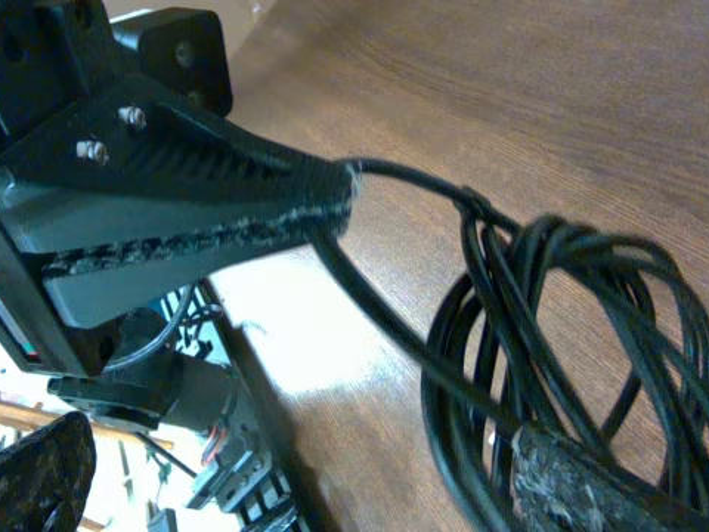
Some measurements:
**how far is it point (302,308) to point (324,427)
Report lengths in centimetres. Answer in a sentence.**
Taking depth into account, point (302,308) and point (324,427) are 12.0 cm apart.

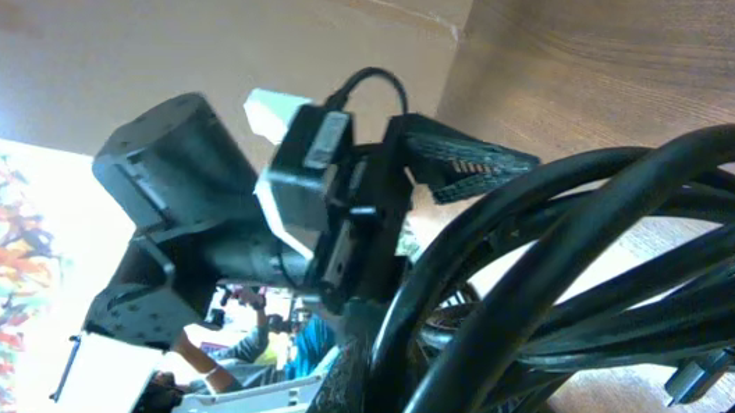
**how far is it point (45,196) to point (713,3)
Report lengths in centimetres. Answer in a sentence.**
Taking depth into account, point (45,196) and point (713,3) are 252.8 cm apart.

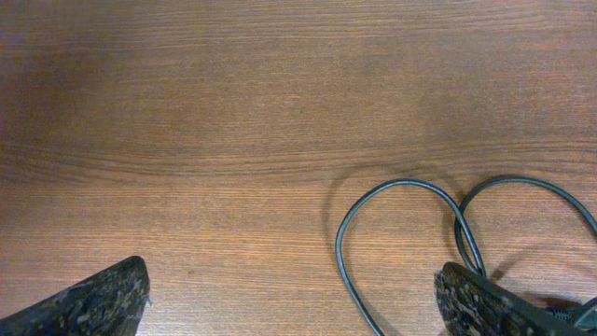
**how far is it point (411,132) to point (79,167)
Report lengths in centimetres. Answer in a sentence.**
Taking depth into account, point (411,132) and point (79,167) are 36.3 cm apart.

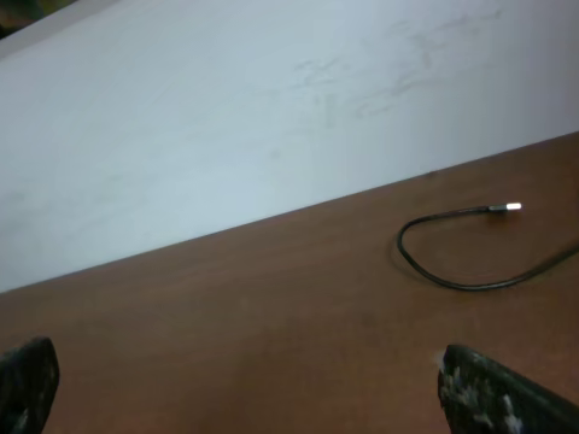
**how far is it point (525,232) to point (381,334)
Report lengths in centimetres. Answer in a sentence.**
Taking depth into account, point (525,232) and point (381,334) are 19.3 cm apart.

